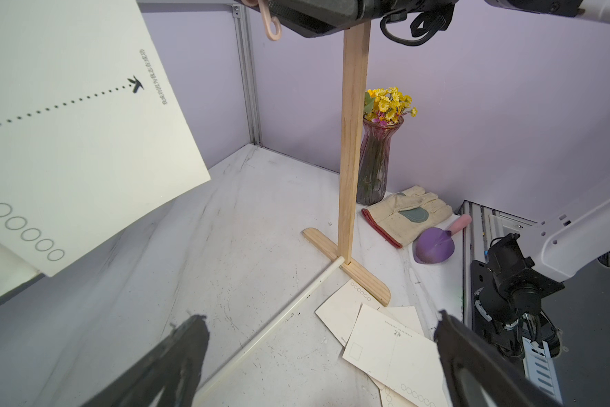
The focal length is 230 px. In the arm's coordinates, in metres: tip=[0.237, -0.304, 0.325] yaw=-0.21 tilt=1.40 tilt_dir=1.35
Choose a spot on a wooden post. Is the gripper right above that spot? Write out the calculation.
Wooden post: pixel (357, 35)
Where the gripper would land: below the image
Gap right in the image ≈ 0.028 m
Gap up in the image ≈ 0.247 m
Image right, in the arm's axes = (cos(yaw), sin(yaw)) = (cos(-0.21), sin(-0.21)) = (0.978, -0.208)
Image up, in the arm's axes = (-sin(yaw), cos(yaw)) = (0.208, 0.978)
Move = gap right · image right + gap up · image up = 0.028 · (0.978, -0.208) + 0.247 · (0.208, 0.978) = (0.079, 0.236) m
Target = tip + move = (0.237, -0.304) + (0.079, 0.236) = (0.316, -0.068) m
Length of the move = √(0.079² + 0.236²) = 0.249 m
Lined up (within 0.02 m)? 0.249 ≥ 0.02, so no
